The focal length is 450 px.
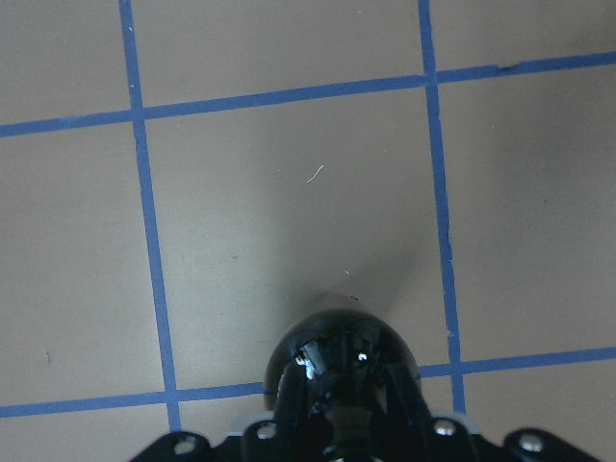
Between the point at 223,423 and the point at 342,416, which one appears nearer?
the point at 342,416

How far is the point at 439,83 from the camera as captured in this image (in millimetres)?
360

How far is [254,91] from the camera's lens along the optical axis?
0.364m

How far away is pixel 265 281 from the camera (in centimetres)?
37.3

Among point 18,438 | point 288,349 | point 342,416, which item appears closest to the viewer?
point 342,416

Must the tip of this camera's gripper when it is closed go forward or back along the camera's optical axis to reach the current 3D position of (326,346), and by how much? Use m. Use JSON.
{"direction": "forward", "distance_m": 0.020}

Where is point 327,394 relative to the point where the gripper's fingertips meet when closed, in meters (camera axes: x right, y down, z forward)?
(-0.006, -0.001, -0.005)

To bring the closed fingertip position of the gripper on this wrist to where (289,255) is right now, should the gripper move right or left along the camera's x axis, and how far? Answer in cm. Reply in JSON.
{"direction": "left", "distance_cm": 3.1}

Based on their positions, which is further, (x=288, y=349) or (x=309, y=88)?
(x=309, y=88)

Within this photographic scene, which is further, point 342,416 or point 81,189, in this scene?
point 81,189

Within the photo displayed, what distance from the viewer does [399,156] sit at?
0.364 m

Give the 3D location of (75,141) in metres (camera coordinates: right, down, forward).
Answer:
(-0.198, -0.074, 0.371)

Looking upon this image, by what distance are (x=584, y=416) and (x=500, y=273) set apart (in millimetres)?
140

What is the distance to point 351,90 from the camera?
0.362m

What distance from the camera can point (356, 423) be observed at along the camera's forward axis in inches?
5.39

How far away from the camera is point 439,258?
36.7 cm

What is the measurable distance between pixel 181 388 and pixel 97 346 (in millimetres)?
80

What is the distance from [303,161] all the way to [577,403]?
30.6 cm

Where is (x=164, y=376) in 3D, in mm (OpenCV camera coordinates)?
(-127, 125, 380)

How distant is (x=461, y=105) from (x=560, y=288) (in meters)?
0.171

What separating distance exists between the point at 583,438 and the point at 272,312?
28.2cm

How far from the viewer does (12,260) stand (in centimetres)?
37.9

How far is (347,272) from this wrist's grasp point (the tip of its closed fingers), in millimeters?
212

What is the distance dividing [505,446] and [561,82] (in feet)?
1.109

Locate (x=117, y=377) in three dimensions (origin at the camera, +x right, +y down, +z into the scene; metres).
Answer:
(-0.167, 0.127, 0.381)

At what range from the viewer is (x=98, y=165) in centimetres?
37.2

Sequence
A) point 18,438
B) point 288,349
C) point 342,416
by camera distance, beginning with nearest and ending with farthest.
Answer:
point 342,416
point 288,349
point 18,438
